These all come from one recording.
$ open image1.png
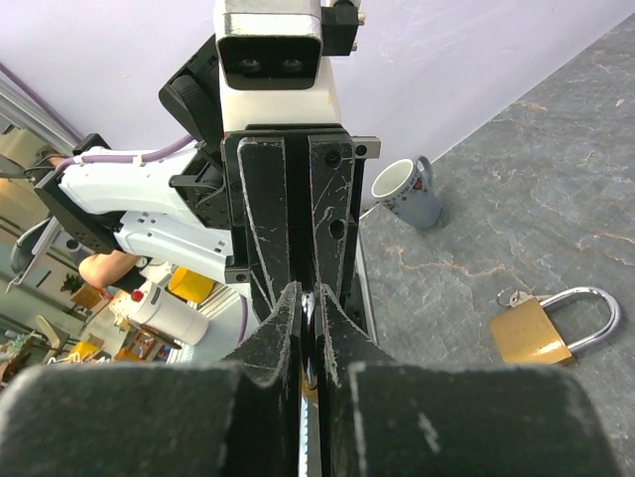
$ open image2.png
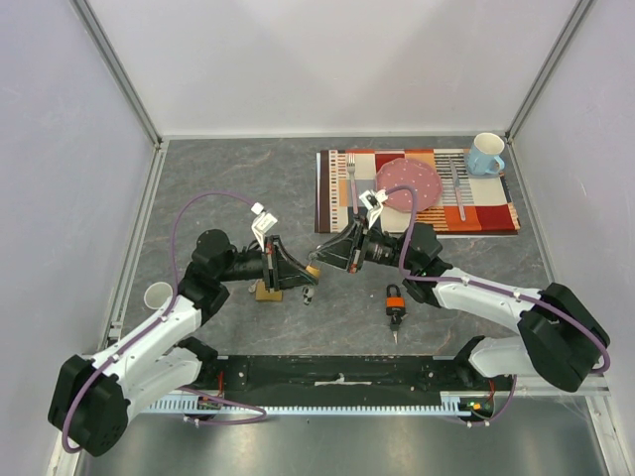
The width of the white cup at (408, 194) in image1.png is 74 mm.
